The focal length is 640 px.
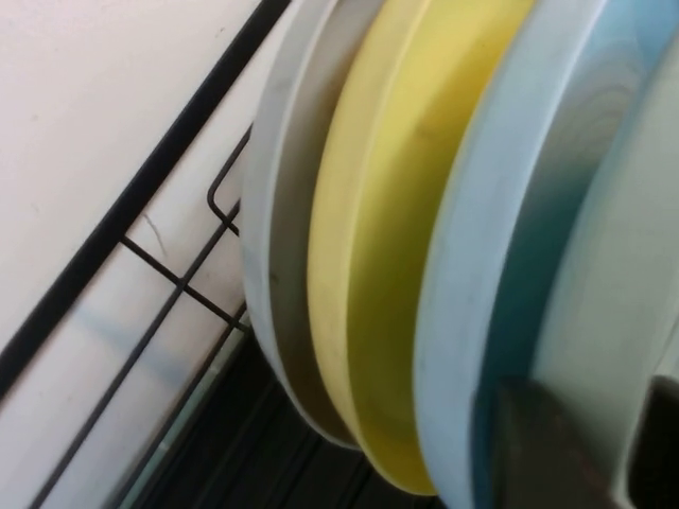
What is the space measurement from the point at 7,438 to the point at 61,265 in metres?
0.102

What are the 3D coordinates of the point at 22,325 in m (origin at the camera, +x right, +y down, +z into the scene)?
(-0.152, 0.031, 0.310)

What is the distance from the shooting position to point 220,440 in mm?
380

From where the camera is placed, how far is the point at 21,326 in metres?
0.310

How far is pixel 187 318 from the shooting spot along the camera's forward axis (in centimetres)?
38.5

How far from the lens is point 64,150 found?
0.291 meters

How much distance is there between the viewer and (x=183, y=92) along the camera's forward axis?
1.034ft

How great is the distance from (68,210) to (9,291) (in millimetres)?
45

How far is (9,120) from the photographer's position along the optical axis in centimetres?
27.0

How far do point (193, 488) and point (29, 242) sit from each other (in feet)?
0.550

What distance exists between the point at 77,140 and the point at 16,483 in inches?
7.68

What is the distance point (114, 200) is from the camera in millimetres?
318

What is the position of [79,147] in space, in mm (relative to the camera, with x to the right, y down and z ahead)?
(-119, -51, 295)

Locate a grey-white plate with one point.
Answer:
(278, 244)

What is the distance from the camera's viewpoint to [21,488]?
0.357 m
